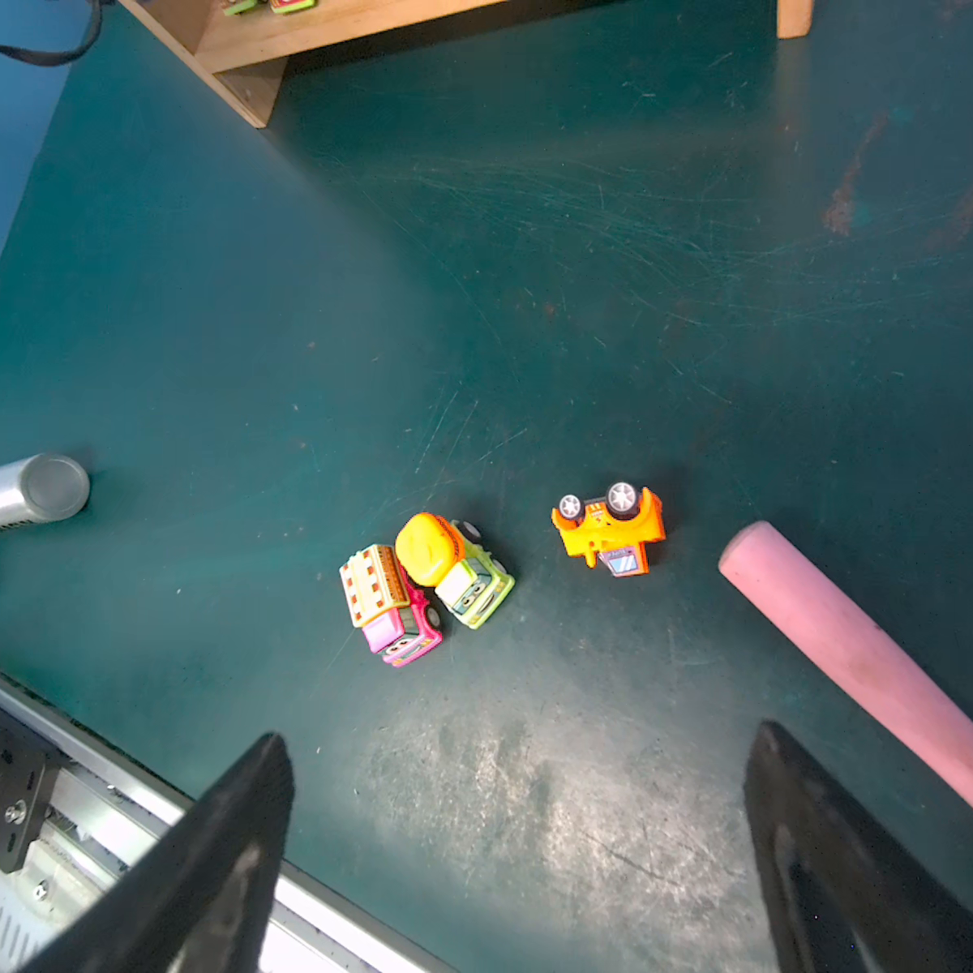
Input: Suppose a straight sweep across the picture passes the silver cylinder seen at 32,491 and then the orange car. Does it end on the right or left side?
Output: Right
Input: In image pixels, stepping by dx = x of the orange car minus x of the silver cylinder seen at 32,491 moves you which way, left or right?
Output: Right
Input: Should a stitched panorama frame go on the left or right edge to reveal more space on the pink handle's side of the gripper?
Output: Right
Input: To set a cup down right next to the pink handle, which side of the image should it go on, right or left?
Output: Right
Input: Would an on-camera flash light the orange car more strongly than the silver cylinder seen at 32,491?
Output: Yes
